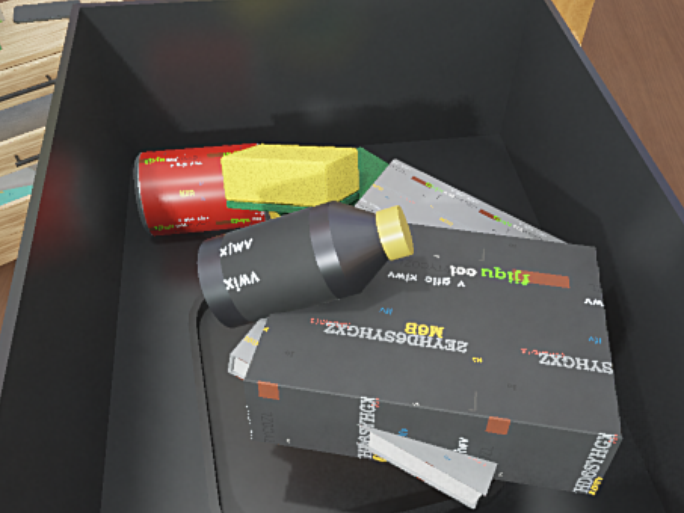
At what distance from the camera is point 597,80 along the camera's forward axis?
0.500 meters

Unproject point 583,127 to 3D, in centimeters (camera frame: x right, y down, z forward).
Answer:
(19.2, -10.2, 52.4)

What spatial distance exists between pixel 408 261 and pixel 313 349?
0.097m

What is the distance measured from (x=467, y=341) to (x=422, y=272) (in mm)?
64

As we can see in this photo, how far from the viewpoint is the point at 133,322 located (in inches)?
22.02

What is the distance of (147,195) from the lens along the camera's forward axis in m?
0.570

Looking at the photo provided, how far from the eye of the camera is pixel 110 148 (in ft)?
2.002

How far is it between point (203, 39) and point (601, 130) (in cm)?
34.5

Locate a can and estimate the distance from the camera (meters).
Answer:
[187,192], 0.573 meters

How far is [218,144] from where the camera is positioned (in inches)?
26.89

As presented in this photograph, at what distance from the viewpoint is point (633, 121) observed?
2145mm

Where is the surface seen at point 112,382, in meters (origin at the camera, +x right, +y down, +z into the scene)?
(-0.178, 0.098, 0.522)

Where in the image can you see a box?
(453, 361)

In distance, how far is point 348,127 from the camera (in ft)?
2.258

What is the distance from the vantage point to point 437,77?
65.6cm

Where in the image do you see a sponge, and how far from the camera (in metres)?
[289, 177], 0.496 metres

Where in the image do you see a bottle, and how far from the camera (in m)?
[299, 260], 0.374 m
